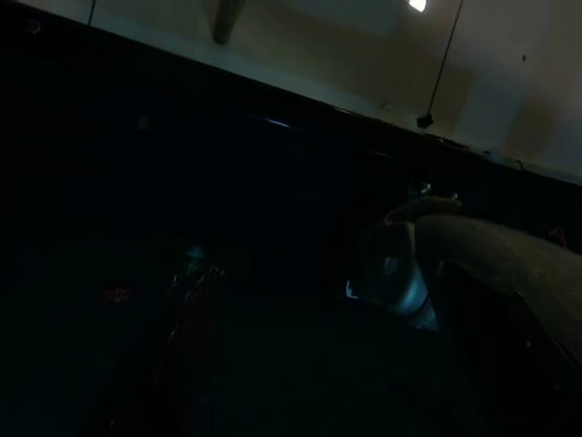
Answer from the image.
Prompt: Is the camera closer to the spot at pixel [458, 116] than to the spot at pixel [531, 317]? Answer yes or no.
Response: No

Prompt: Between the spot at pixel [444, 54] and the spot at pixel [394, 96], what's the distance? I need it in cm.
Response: Around 11.7 cm

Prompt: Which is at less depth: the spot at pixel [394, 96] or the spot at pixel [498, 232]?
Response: The spot at pixel [498, 232]

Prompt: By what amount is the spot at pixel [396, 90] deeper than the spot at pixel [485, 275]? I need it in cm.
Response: Around 49.4 cm

